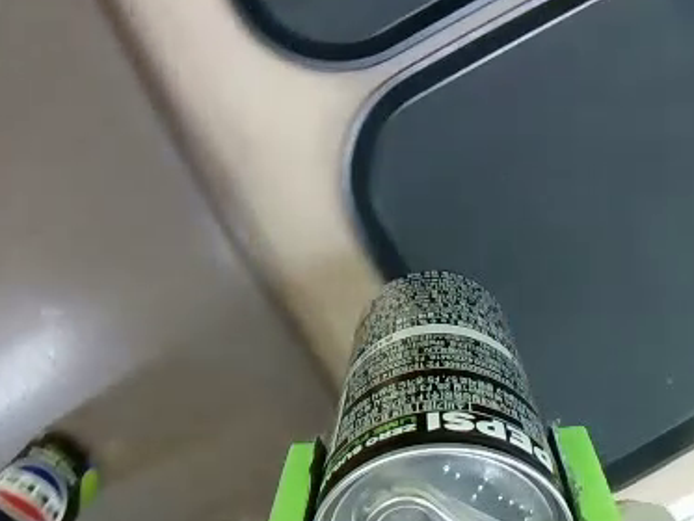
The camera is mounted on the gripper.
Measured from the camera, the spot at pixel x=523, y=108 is 12.7 in away.
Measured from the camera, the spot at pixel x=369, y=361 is 6.1 in away.
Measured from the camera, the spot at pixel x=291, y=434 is 14.7 in away.
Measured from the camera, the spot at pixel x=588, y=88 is 12.5 in away.
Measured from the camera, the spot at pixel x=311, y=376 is 14.3 in away.
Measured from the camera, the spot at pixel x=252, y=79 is 13.1 in away.
